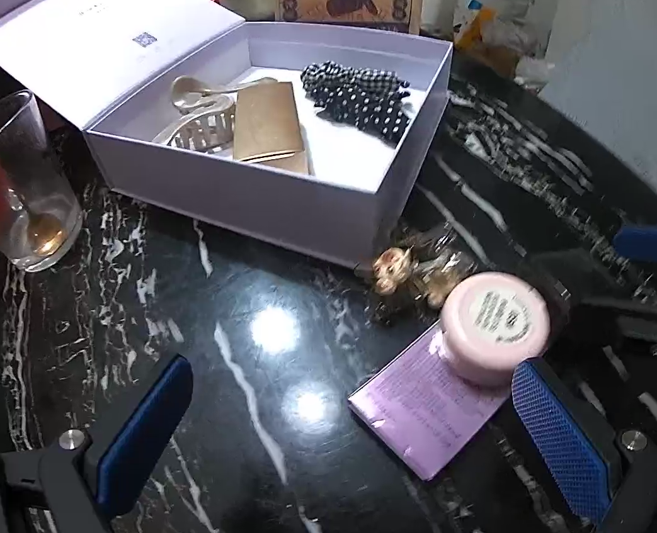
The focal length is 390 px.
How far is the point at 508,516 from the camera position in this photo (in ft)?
0.430

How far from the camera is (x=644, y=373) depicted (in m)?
0.160

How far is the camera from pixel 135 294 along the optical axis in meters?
0.214

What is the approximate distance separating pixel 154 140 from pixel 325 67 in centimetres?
15.9

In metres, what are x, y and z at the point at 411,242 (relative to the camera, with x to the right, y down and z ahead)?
(0.042, -0.012, 0.191)

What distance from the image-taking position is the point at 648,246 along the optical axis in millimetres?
146

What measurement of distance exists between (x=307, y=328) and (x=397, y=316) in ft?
0.154

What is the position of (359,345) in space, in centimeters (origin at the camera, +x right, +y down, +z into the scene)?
(1.5, 4.0, 18.9)

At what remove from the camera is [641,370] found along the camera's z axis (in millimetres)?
161

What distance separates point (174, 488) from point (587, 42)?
0.970m

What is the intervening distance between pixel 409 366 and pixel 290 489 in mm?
76

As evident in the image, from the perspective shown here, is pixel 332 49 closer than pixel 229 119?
No

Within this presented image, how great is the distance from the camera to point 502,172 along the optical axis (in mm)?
263

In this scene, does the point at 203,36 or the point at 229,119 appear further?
the point at 203,36

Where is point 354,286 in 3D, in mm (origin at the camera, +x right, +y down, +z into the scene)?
(14, 11, 211)

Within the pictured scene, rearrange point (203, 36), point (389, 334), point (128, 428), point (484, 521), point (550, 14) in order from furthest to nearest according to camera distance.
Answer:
1. point (550, 14)
2. point (203, 36)
3. point (389, 334)
4. point (484, 521)
5. point (128, 428)

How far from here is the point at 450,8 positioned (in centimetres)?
176.4

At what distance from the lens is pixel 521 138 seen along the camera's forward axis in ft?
0.952

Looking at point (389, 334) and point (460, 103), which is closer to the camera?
point (389, 334)

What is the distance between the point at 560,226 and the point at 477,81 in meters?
0.214

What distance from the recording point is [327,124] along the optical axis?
0.302m

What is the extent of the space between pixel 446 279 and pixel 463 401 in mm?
62

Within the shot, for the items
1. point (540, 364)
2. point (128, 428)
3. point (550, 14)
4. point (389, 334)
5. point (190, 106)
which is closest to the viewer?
point (128, 428)
